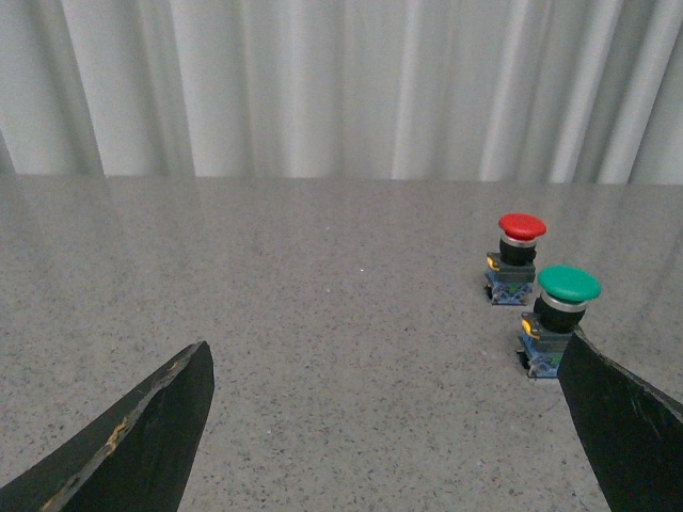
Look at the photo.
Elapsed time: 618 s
(1) Must the jaws be moved left so they line up with the green-capped button located at x=558, y=319?
Solution: nope
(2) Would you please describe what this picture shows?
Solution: Two push buttons, one with a red cap and one with a green cap, stand on a speckled grey surface in front of a pale curtain-like backdrop, with dark gripper fingers at the lower corners.
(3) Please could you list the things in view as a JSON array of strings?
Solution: ["red-capped push button", "green-capped push button", "speckled grey surface", "pale curtain-like backdrop", "dark gripper fingers"]
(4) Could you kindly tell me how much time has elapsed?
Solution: The elapsed time is 618 s.
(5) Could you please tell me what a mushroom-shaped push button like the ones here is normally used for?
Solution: It is normally pressed by hand to operate a machine or circuit, such as starting or stopping it.
